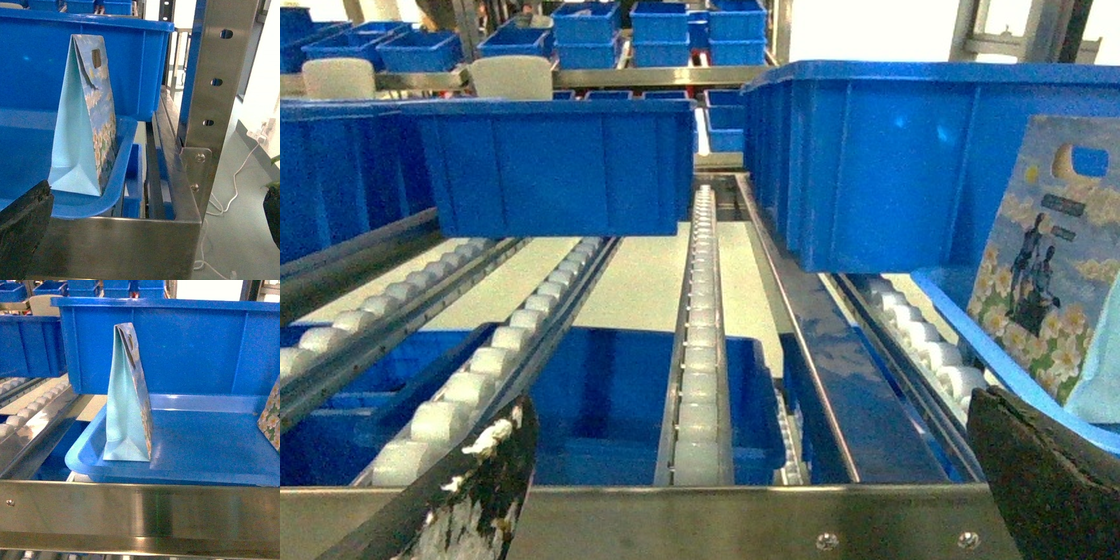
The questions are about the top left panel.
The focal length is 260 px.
Query: In this image, how far are the gripper's fingertips from the bag near x=85, y=123 (m)? Format: JSON
Result: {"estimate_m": 0.155}
Query: The steel upright post near x=216, y=68: still ahead of the fingertips after they advance 0.1 m in the direction they face? Format: JSON
Result: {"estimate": true}
Query: State the lateral offset of the steel upright post near x=216, y=68 with respect to the gripper tips. Report lengths in m. Format: JSON Use signs: + is right.
Result: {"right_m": 0.072}
